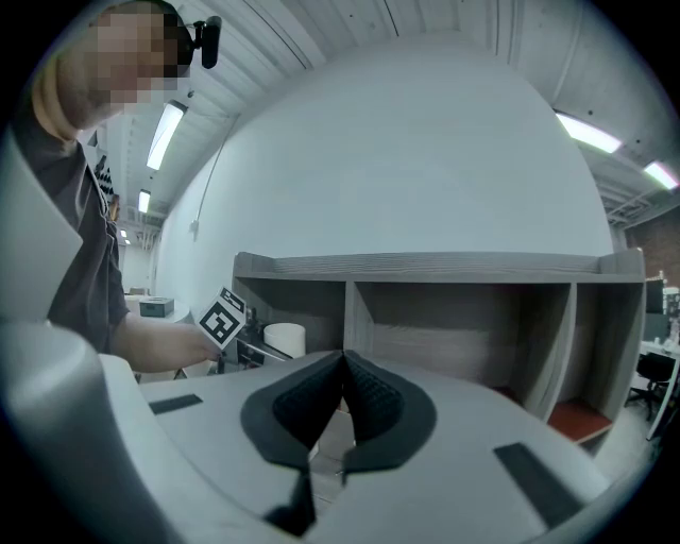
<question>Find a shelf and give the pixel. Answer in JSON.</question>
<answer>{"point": [446, 267]}</answer>
